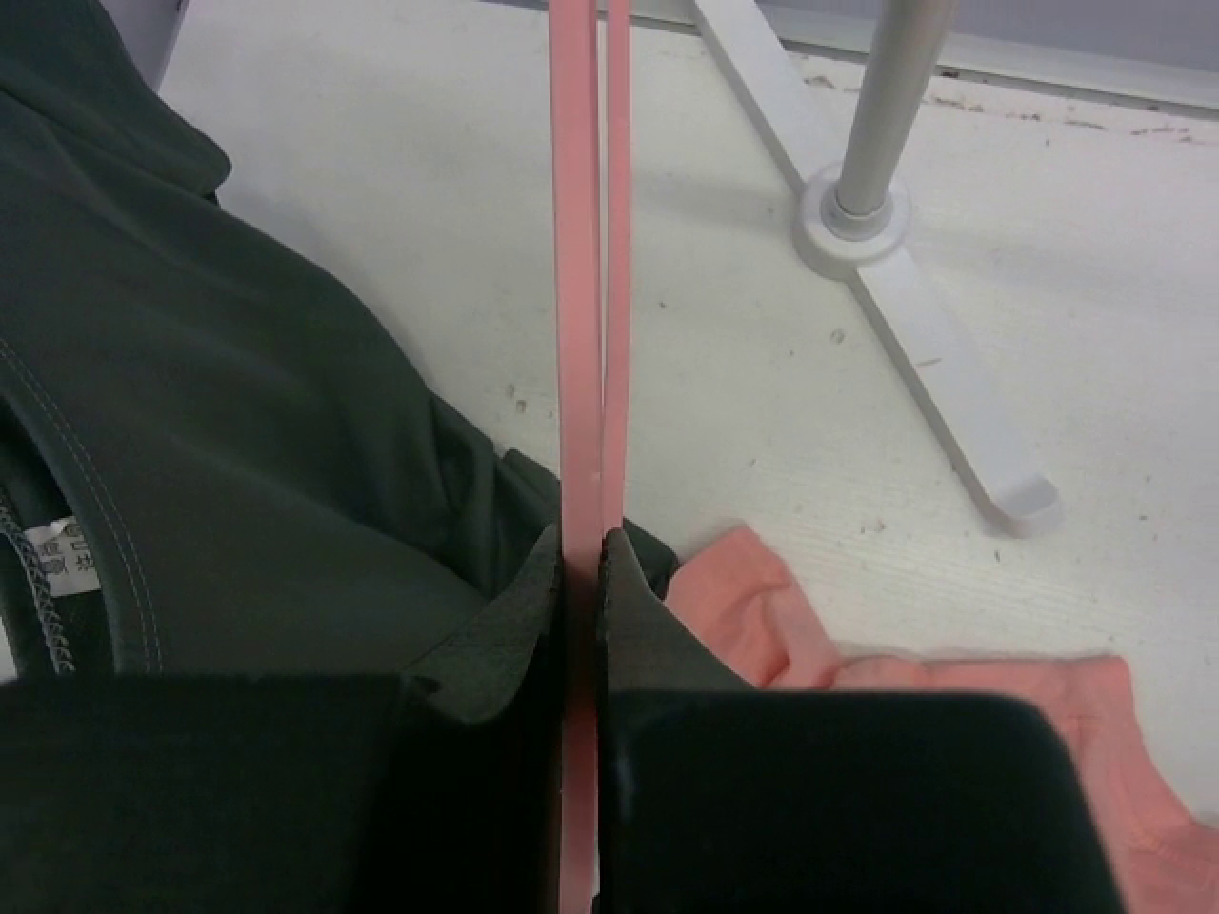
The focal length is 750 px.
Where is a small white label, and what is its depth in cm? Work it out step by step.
Location: (61, 547)
Opposite edges: (50, 524), (79, 593)
Size in the image = sqrt((79 - 50)^2 + (593 - 524)^2) = 75 px
Real size ≈ 1.9 cm
Depth = focal length * real size / size in the image = 750 * 1.9 / 75 = 19.0 cm
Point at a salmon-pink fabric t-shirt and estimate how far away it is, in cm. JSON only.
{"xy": [738, 598], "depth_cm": 37.9}
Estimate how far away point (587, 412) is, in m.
0.135
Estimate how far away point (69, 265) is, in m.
0.238
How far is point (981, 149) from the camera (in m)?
0.408
